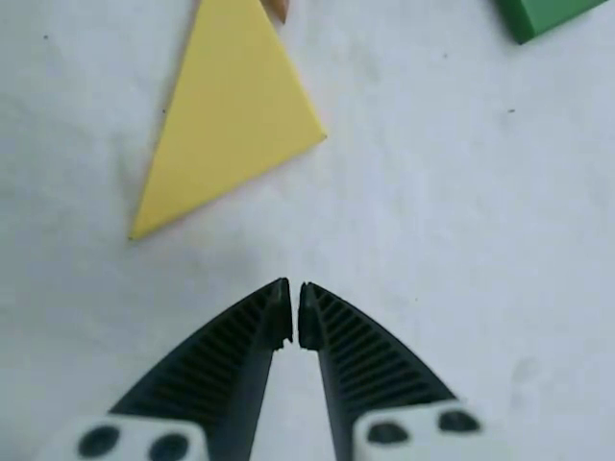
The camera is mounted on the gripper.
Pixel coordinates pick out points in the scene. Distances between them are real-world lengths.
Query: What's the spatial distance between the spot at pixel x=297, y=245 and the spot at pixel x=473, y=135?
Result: 7.7 cm
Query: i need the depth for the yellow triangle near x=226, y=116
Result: 14.9 cm
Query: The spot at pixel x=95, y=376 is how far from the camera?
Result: 15.0 cm
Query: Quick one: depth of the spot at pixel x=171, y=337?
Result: 15.3 cm
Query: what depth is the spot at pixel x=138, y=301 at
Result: 15.1 cm
